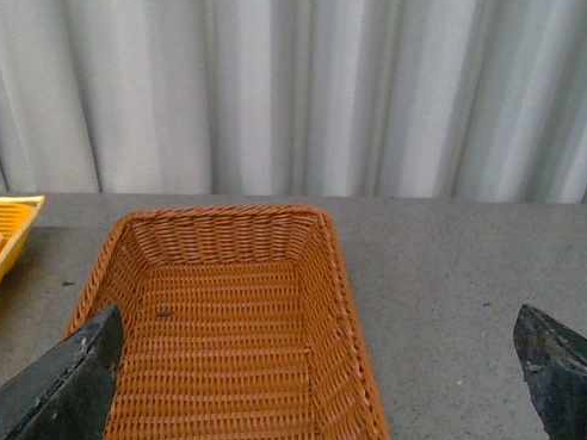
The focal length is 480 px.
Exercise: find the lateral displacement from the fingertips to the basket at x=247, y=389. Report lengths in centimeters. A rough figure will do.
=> left: 3
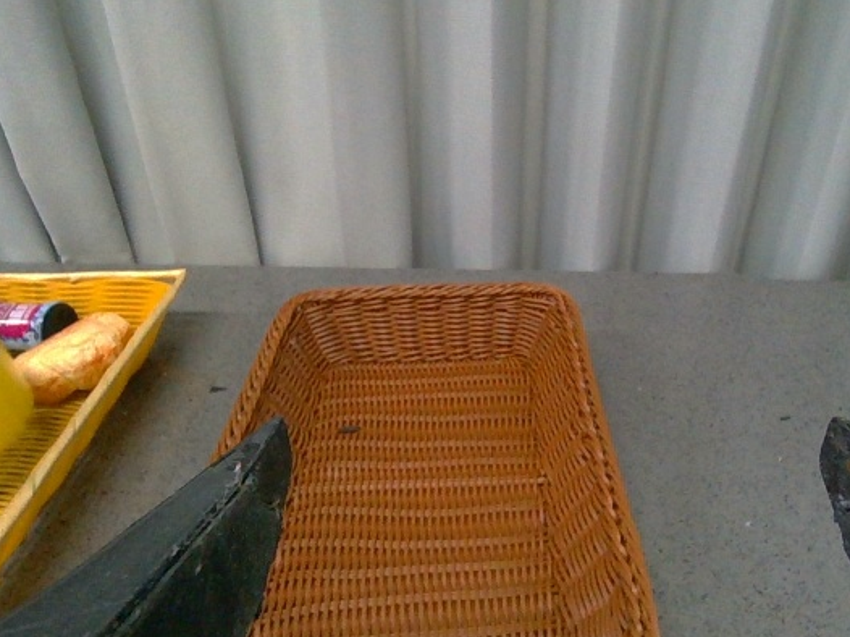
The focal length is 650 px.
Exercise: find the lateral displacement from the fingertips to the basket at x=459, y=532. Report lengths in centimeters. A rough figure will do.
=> left: 3
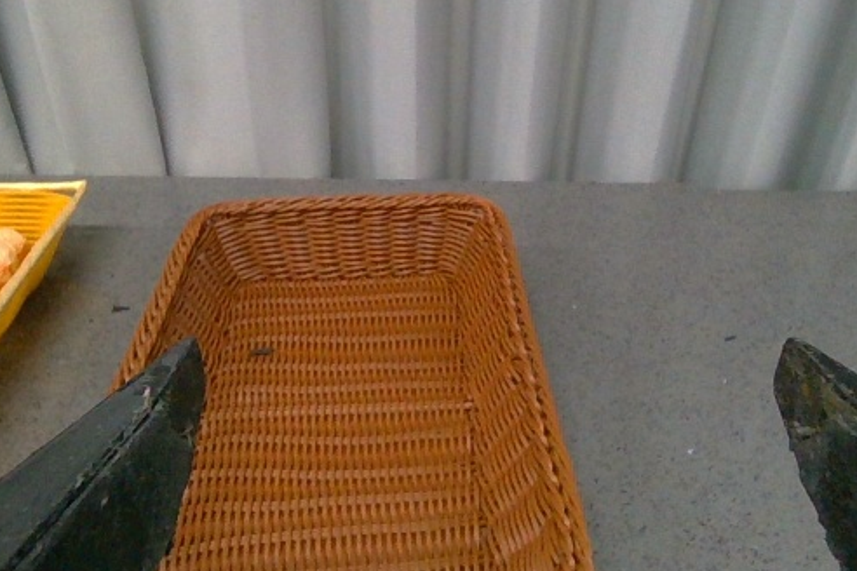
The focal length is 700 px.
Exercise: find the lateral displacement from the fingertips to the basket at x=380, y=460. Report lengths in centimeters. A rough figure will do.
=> left: 3
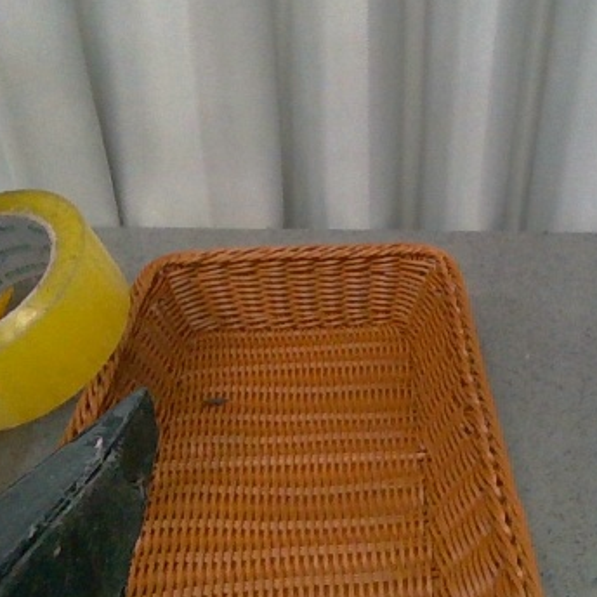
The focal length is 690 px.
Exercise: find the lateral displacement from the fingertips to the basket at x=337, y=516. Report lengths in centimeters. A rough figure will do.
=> left: 3
